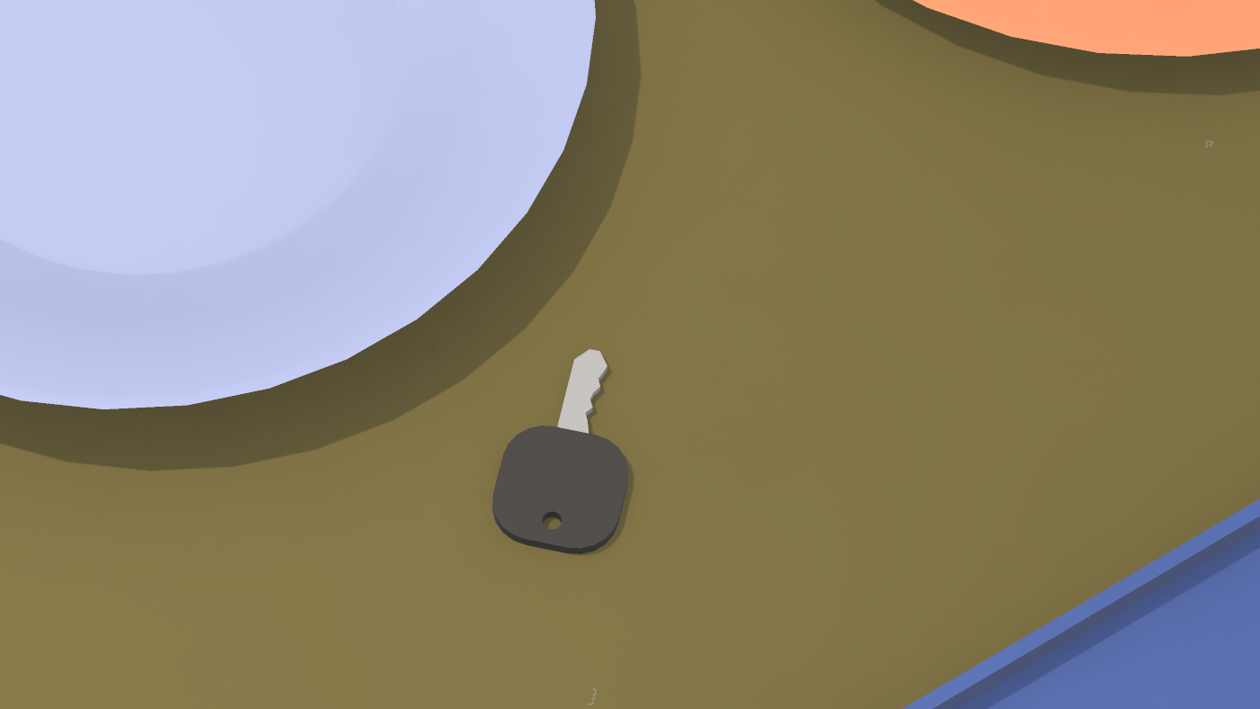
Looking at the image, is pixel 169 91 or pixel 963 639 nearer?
pixel 963 639

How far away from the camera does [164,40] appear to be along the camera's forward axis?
2.770 ft

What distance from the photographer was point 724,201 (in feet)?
2.732

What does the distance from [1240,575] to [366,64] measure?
0.701 ft

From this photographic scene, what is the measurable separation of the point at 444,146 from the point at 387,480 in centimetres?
7.4

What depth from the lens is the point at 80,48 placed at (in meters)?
0.843

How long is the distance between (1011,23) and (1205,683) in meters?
0.149

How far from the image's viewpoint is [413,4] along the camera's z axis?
2.782ft

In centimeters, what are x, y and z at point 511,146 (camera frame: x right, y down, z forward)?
(-2.4, -4.3, 81.7)

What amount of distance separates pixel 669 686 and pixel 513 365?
0.255ft

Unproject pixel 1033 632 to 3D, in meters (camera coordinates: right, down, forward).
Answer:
(0.079, 0.054, 0.776)

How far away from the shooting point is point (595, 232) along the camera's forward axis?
32.64 inches

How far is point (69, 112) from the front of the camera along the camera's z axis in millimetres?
836

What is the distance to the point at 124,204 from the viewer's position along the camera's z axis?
82.6 cm

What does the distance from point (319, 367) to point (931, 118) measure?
0.485 ft

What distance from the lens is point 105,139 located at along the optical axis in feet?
2.733

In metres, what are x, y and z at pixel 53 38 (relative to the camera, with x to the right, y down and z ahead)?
(-0.123, -0.068, 0.844)

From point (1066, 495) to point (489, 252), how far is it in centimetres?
12.7

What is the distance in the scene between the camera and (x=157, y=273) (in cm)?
81.8

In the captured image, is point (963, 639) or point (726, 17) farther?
point (726, 17)
